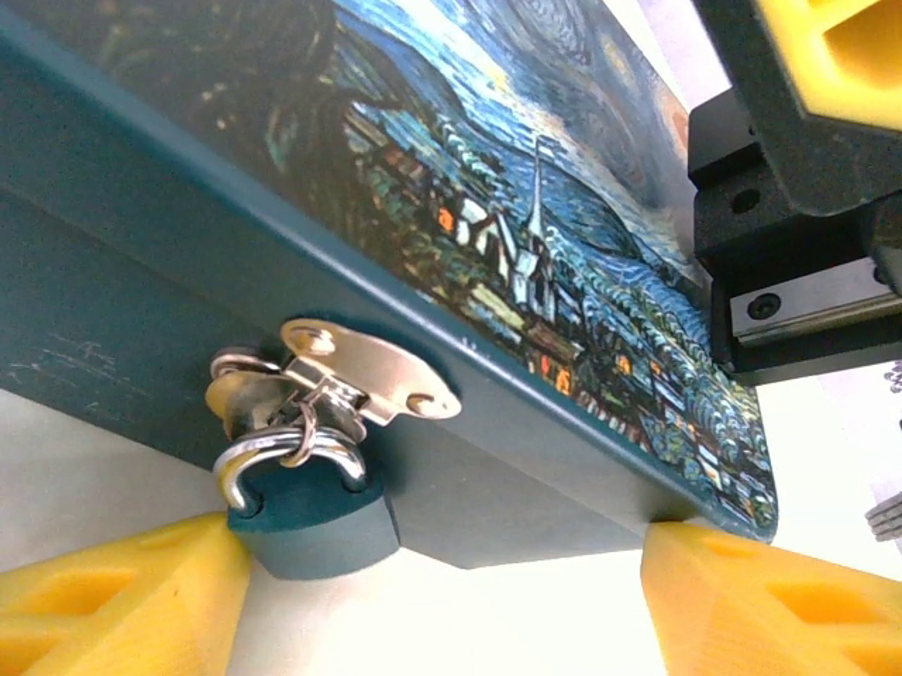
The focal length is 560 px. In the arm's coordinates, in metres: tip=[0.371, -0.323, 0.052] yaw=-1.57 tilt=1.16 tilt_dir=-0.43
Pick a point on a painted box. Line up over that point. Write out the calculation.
Painted box: pixel (536, 283)
Spot straight below the gripper: (322, 567)
Error right in the image ≈ -0.019 m (measured in the arm's xy plane; from this camera angle, the point appears right of the landing spot)
Error up in the image ≈ 0.025 m
Image right, in the arm's axes = (cos(yaw), sin(yaw)) = (cos(-1.57), sin(-1.57)) = (0.001, -1.000)
Image up, in the arm's axes = (-sin(yaw), cos(yaw)) = (1.000, 0.001)
Move = error right × image right + error up × image up = -0.019 × (0.001, -1.000) + 0.025 × (1.000, 0.001) = (0.025, 0.019) m
Target = tip + move = (0.371, -0.323) + (0.025, 0.019) = (0.396, -0.304) m
Length of the move = √(0.025² + 0.019²) = 0.031 m
Lined up already (within 0.02 m)? 0.031 ≥ 0.02, so no
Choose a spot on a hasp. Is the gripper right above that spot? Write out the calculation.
Hasp: pixel (375, 375)
Spot straight below the gripper: (322, 567)
Error right in the image ≈ -0.035 m (measured in the arm's xy plane; from this camera angle, the point appears right of the landing spot)
Error up in the image ≈ 0.010 m
Image right, in the arm's axes = (cos(yaw), sin(yaw)) = (cos(-1.57), sin(-1.57)) = (0.001, -1.000)
Image up, in the arm's axes = (-sin(yaw), cos(yaw)) = (1.000, 0.001)
Move = error right × image right + error up × image up = -0.035 × (0.001, -1.000) + 0.010 × (1.000, 0.001) = (0.010, 0.035) m
Target = tip + move = (0.371, -0.323) + (0.010, 0.035) = (0.381, -0.288) m
Length of the move = √(0.010² + 0.035²) = 0.036 m
Lined up (within 0.02 m)? 0.036 ≥ 0.02, so no
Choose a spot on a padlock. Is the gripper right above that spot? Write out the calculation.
Padlock: pixel (303, 513)
Spot straight below the gripper: (322, 567)
Error right in the image ≈ -0.027 m
Error up in the image ≈ 0.001 m
Image right, in the arm's axes = (cos(yaw), sin(yaw)) = (cos(-1.57), sin(-1.57)) = (0.001, -1.000)
Image up, in the arm's axes = (-sin(yaw), cos(yaw)) = (1.000, 0.001)
Move = error right × image right + error up × image up = -0.027 × (0.001, -1.000) + 0.001 × (1.000, 0.001) = (0.001, 0.027) m
Target = tip + move = (0.371, -0.323) + (0.001, 0.027) = (0.372, -0.296) m
Length of the move = √(0.001² + 0.027²) = 0.027 m
Lined up (within 0.02 m)? 0.027 ≥ 0.02, so no
